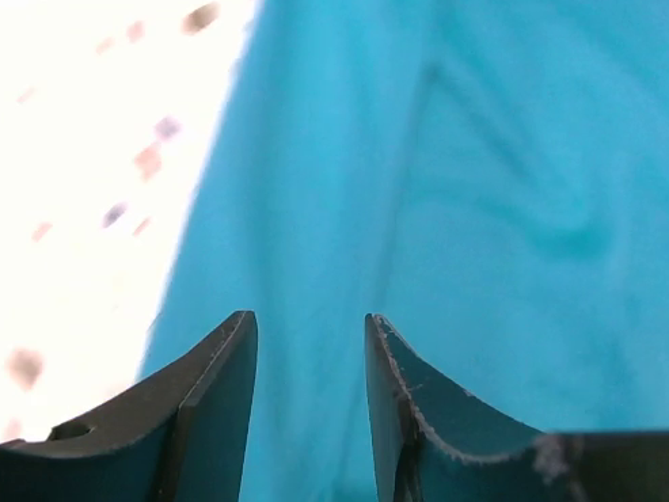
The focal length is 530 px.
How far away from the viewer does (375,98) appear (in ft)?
0.982

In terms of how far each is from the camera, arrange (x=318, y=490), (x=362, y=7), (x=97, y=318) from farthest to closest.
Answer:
1. (x=362, y=7)
2. (x=97, y=318)
3. (x=318, y=490)

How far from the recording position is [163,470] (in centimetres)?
6.8

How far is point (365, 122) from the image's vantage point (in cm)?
29.7

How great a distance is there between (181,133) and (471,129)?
164mm

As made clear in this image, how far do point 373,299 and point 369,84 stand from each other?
0.122 metres

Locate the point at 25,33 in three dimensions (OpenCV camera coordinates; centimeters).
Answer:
(-18.7, -13.2, 31.5)

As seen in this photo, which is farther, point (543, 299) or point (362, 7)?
point (362, 7)

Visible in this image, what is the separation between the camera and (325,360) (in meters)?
0.275

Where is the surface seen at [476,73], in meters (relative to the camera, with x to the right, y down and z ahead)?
(0.082, -0.102, 0.299)

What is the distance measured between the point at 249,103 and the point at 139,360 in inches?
6.03

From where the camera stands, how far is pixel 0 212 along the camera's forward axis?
296mm

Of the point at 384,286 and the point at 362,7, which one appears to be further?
the point at 362,7

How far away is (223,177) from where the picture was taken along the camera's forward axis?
0.968 ft

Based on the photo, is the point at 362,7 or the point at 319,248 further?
the point at 362,7

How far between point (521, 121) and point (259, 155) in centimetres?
14.8

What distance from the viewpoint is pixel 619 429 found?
0.864 feet

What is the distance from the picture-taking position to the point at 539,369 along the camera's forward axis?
270mm

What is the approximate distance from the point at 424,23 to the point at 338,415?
22.6 centimetres

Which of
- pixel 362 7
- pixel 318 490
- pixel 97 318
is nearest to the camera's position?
pixel 318 490

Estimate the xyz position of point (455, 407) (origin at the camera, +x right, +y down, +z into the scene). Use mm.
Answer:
(19, 24, 83)

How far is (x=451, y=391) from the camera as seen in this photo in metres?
0.090

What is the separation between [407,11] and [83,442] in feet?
0.995
